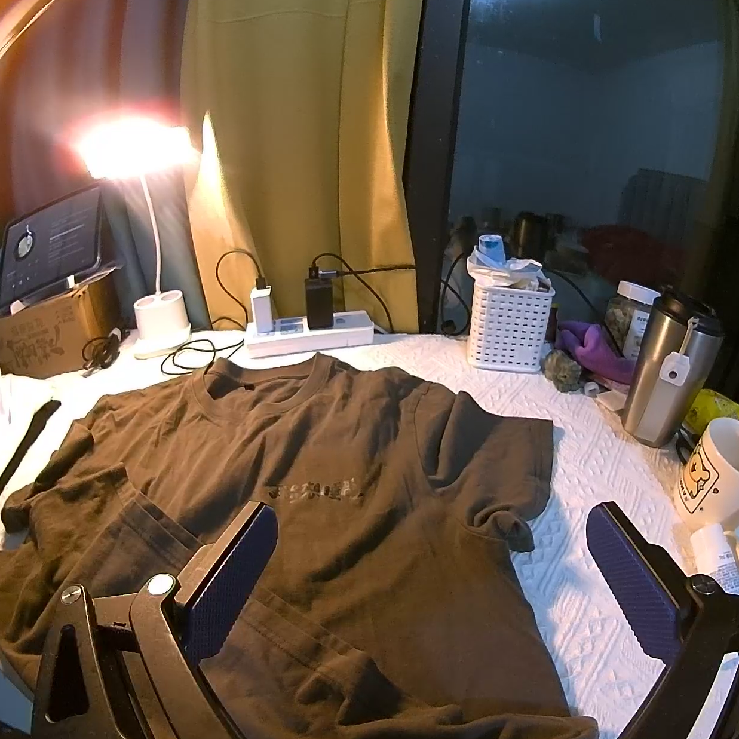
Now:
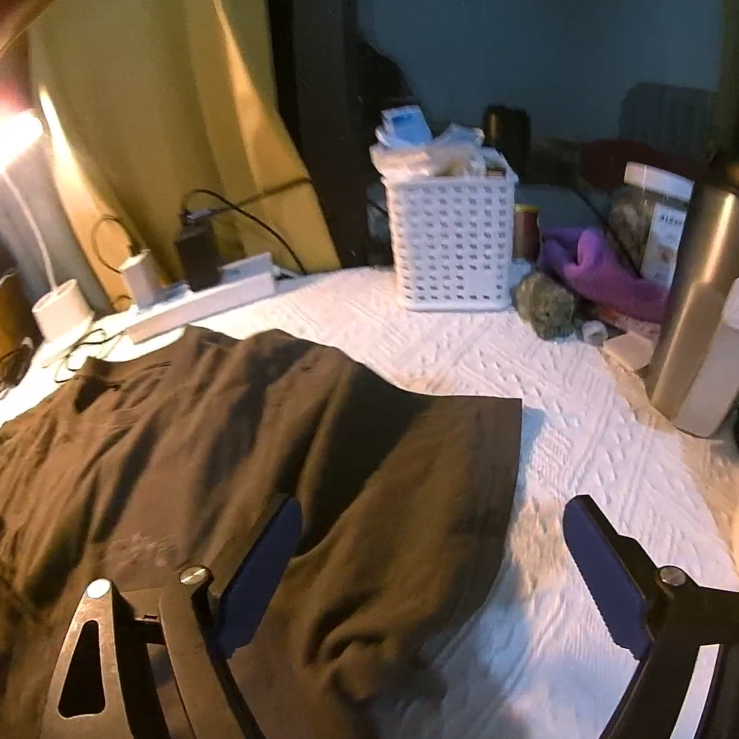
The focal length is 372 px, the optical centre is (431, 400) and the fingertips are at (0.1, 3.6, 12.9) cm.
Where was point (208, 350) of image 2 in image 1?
[339, 373]
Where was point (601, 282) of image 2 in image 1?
[597, 359]
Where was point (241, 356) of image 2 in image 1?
[379, 380]
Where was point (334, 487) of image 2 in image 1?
[458, 457]
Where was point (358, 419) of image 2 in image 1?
[467, 423]
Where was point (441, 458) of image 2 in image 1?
[513, 446]
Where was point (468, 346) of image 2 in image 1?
[517, 392]
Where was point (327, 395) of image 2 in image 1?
[448, 408]
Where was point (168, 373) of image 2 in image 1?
[305, 384]
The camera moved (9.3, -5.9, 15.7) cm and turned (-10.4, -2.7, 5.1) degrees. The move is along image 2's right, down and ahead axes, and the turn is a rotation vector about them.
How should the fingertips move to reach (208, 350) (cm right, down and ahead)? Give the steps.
Match in image 1: (339, 373)
Lens distortion: too large to triangulate
Depth: about 27.0 cm
Right of the camera: about -18.8 cm
Down from the camera: about -4.2 cm
Offset = (right, down, depth) - fingertips = (-18.8, -4.2, 27.0) - (0.1, 3.6, 12.9) = (-18.9, -7.8, 14.1) cm
Is that point where the fingertips would close? no
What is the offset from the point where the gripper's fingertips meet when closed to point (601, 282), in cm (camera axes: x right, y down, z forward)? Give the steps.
Match in image 1: (597, 359)
Lens distortion: too large to triangulate
Depth: about 25.0 cm
Right of the camera: about 12.9 cm
Down from the camera: about -9.0 cm
Offset = (right, down, depth) - fingertips = (12.9, -9.0, 25.0) - (0.1, 3.6, 12.9) = (12.8, -12.6, 12.1) cm
Is that point where the fingertips would close? no
